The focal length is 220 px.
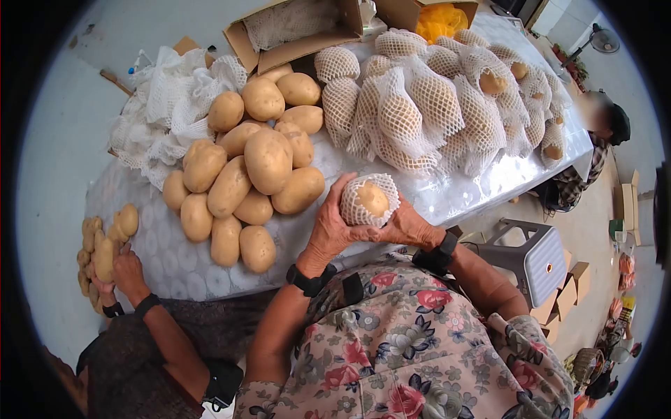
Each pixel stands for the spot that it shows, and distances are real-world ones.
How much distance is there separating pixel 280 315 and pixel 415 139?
0.349 meters

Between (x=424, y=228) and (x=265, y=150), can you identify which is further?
(x=424, y=228)

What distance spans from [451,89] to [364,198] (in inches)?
10.14

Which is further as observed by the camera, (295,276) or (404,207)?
(404,207)

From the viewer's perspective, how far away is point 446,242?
30.8cm

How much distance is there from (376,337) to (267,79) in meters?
0.483

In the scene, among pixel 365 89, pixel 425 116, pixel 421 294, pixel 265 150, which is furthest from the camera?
pixel 365 89

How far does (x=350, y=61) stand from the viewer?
0.363 meters

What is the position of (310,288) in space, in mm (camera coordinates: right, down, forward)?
(-51, 112, 316)

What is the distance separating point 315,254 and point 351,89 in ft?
1.050

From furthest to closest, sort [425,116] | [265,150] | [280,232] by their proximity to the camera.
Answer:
[280,232] → [425,116] → [265,150]

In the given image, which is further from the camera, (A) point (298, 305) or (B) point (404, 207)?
(B) point (404, 207)

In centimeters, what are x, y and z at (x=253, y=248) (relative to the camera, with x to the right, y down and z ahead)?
(-16.7, 6.1, 37.1)

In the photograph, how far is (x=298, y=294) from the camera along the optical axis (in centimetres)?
31.0

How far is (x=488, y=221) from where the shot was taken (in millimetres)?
1060

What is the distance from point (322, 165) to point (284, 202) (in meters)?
0.116

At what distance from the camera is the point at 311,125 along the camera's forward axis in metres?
0.397

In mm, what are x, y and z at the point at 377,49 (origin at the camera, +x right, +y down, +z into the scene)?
(80, -397, 393)

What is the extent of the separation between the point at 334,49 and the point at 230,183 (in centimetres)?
34.6

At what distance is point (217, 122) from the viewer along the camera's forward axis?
34.7 cm

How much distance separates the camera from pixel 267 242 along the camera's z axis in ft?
1.267

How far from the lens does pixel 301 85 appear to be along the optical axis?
0.387m

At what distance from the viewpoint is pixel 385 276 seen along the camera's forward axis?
33.5 centimetres
